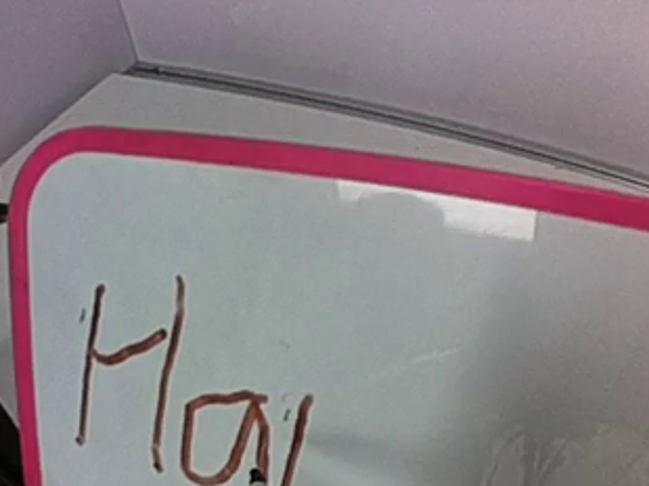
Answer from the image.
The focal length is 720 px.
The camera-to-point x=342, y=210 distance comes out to 5.7 inches.
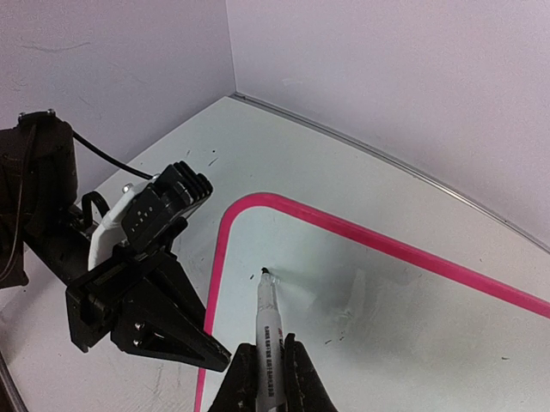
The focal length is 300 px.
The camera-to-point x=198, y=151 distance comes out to 22.2 inches.
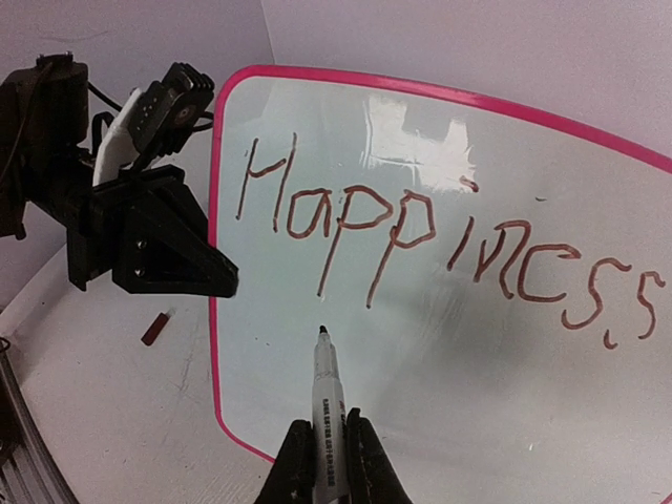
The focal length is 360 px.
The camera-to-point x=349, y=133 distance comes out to 6.1 inches.
